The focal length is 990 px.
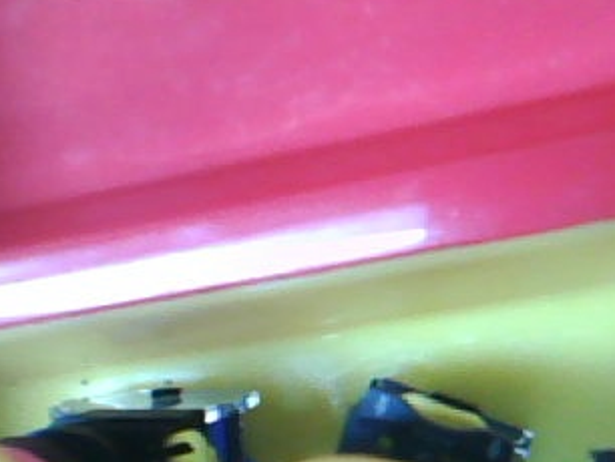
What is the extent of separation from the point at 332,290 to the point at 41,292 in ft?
0.168

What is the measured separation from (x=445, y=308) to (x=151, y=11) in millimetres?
84

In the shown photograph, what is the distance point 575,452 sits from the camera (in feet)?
0.598

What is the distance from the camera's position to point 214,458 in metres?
0.164

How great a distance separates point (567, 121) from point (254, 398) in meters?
0.081

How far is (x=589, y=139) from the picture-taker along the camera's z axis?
15.3 cm

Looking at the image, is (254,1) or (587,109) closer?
(587,109)

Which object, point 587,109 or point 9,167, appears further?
point 9,167

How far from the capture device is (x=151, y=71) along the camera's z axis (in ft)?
0.666

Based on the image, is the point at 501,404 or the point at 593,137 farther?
the point at 501,404

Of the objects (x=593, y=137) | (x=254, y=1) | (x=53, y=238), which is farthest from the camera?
(x=254, y=1)

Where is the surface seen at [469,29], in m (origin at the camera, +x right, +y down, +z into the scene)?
(0.031, -0.038, 0.188)

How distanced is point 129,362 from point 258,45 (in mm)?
69

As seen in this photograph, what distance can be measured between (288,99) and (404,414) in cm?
6.6

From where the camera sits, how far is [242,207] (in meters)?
0.166

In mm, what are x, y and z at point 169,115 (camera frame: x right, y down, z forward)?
(-28, -23, 202)

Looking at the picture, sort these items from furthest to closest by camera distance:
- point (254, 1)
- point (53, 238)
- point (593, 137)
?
point (254, 1) > point (53, 238) > point (593, 137)

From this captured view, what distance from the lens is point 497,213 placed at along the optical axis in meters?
0.156

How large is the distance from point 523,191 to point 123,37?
0.093m

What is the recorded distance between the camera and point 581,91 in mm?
181

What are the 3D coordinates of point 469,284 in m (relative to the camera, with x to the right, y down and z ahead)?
(0.029, 0.010, 0.178)

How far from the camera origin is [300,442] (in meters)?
0.195

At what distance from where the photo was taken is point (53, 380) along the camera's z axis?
20.6cm
